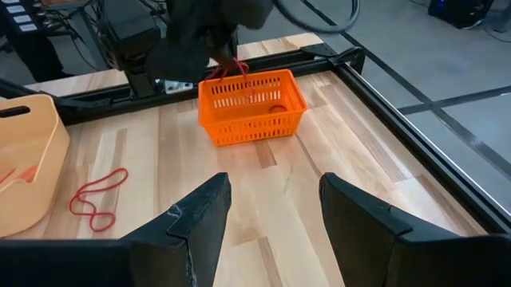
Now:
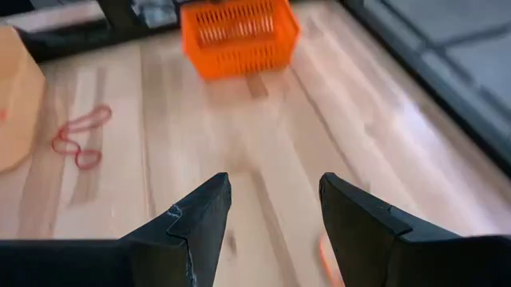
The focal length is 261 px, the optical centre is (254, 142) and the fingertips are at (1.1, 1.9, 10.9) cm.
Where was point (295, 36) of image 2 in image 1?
[301, 108]
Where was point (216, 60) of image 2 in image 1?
[228, 128]
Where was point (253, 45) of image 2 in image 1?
[262, 115]
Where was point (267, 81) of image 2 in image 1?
[274, 148]
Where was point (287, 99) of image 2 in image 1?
[293, 166]
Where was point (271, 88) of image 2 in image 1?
[278, 154]
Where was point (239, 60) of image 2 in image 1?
[249, 128]
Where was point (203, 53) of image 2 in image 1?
[216, 121]
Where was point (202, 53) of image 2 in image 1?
[215, 121]
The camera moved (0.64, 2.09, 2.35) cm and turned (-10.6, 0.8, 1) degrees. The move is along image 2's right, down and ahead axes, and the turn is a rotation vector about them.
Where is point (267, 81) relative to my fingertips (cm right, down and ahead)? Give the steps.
In image 1: (274, 148)
Lens distortion: small
With the camera's turn undone = (274, 148) rotated by (10.6, -0.8, -1) degrees = (270, 99)
Parallax in y = 99 - 81 = 18 px
Pixels from centre = 99 - 142 = -43 px
Depth = (focal length * move down - pixels from centre * move ahead) / parallax = (261 * 2.09 - (-43) * 2.35) / 18 = (545.49 - (-101.05)) / 18 = 646.54 / 18 = 35.9 cm
Right of the camera = (x - centre x) * depth / focal length = (267 - 254) * 35.9 / 261 = 1.8 cm
Down from the camera = (y - centre y) * depth / focal length = (81 - 142) * 35.9 / 261 = -8.4 cm
Offset = (right, down, depth) - fingertips = (1.8, -8.4, 35.9) - (1.1, 1.9, 10.9) = (0.7, -10.3, 25.0) cm
Between the fingers? no
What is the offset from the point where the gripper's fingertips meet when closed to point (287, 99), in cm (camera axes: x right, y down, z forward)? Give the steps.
In image 1: (293, 166)
Lens distortion: small
With the camera's turn undone = (293, 166) rotated by (10.6, -0.8, -1) degrees = (289, 117)
Parallax in y = 117 - 99 = 18 px
Pixels from centre = 117 - 142 = -25 px
Depth = (focal length * move down - pixels from centre * move ahead) / parallax = (261 * 2.09 - (-25) * 2.35) / 18 = (545.49 - (-58.75)) / 18 = 604.24 / 18 = 33.6 cm
Right of the camera = (x - centre x) * depth / focal length = (287 - 254) * 33.6 / 261 = 4.2 cm
Down from the camera = (y - centre y) * depth / focal length = (99 - 142) * 33.6 / 261 = -5.5 cm
Offset = (right, down, depth) - fingertips = (4.2, -5.5, 33.6) - (1.1, 1.9, 10.9) = (3.1, -7.4, 22.7) cm
Between the fingers? no
